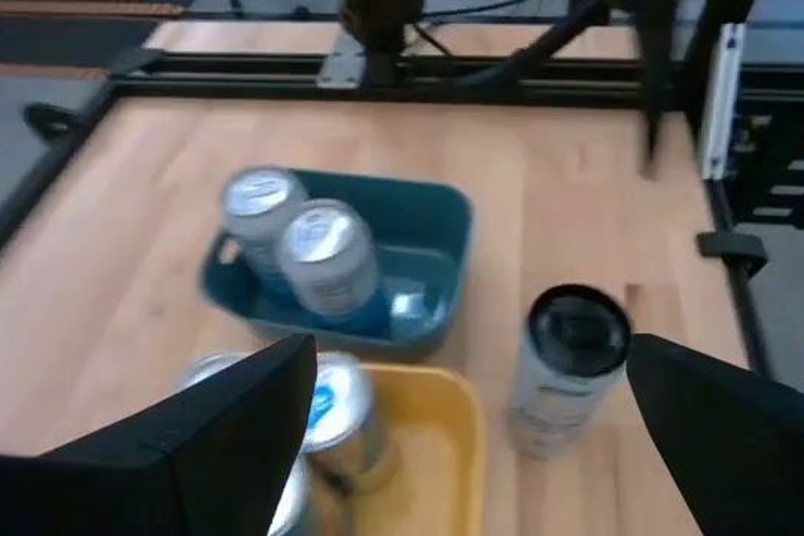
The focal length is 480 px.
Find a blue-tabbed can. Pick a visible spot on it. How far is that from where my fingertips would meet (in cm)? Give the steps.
Where the fingertips would meet: pixel (481, 356), depth: about 11.0 cm
Blue-tabbed can: pixel (325, 247), depth: about 32.5 cm
Forward = object depth - fingertip depth = 32.5 - 11.0 = 21.5 cm
Right of the fingertips: about -8.5 cm
Down from the fingertips: about -3.5 cm
Total distance = sqrt(forward^2 + right^2 + down^2) = sqrt(21.5^2 + (-8.5)^2 + (-3.5)^2) = 23.4 cm
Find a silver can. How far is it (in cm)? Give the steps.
Location: (262, 194)
Opposite edges: (252, 268), (269, 167)
Span in the image = sqrt((269 - 252)^2 + (268 - 167)^2) = 102 px
Actual span: about 8.1 cm
Distance = focal length * actual span / span in the image = 480 * 8.1 / 102 = 38.1 cm
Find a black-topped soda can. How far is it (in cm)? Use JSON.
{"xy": [576, 332], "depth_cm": 24.6}
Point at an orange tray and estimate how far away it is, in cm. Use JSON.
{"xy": [428, 503], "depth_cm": 34.1}
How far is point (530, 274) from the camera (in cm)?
44.9
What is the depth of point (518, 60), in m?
0.55
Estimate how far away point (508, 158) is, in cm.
53.8
